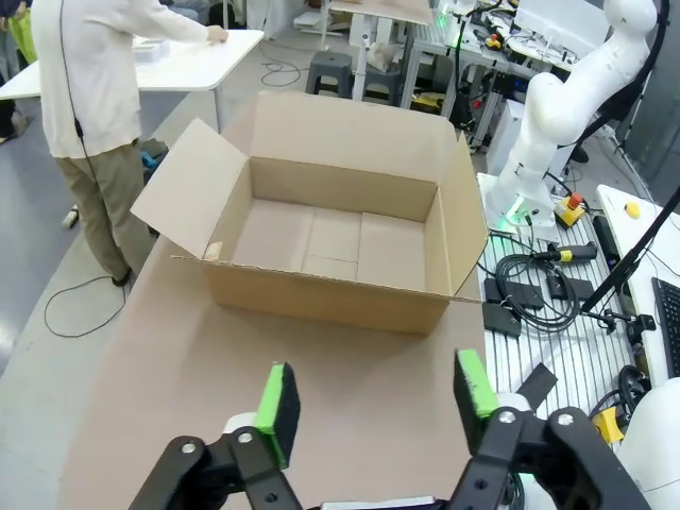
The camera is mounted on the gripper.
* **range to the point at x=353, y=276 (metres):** 0.653
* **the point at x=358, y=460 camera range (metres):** 0.463
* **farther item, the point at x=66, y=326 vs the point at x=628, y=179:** point at x=628, y=179
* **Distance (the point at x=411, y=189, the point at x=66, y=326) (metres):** 1.592
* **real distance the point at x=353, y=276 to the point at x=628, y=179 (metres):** 3.464
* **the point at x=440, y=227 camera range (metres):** 0.622
